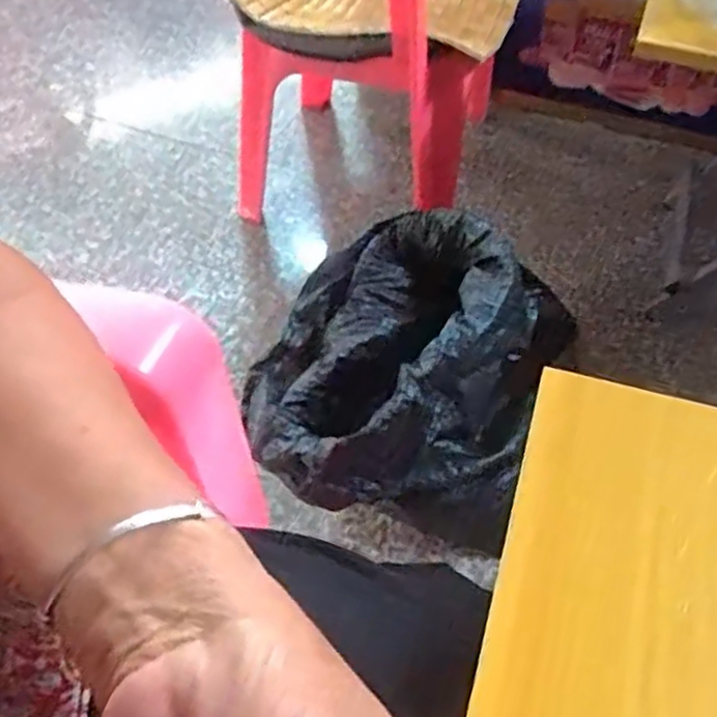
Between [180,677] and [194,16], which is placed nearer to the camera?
[180,677]

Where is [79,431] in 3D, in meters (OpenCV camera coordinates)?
(-0.094, 0.024, 0.268)

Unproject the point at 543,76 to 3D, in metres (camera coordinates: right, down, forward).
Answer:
(0.354, -0.542, 1.339)

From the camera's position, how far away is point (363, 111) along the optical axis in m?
1.420

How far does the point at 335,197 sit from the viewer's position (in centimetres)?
125.3

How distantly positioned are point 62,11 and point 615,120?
1226 millimetres

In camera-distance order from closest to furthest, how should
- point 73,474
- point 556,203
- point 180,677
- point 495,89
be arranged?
point 180,677 < point 73,474 < point 556,203 < point 495,89

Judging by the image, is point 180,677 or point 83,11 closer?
point 180,677

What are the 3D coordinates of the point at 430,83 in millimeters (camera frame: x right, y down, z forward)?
(94, -360, 928)

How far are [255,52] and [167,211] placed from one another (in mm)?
343

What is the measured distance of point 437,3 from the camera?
104.7 cm

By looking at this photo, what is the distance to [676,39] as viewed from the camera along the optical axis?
578 mm

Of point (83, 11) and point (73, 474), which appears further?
point (83, 11)

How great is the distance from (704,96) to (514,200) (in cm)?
38.2

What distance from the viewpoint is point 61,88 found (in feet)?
4.966

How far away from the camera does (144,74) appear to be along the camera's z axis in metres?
1.529

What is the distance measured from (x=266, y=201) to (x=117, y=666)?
1097 mm

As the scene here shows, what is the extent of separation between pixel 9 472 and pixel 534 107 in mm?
1307

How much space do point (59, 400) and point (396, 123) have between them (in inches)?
46.17

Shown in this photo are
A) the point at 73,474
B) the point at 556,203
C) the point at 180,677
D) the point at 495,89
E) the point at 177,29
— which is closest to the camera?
the point at 180,677

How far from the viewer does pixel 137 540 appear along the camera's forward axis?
0.799ft

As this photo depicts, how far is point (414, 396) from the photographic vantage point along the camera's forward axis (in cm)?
63.8

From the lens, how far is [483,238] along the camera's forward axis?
72.1cm
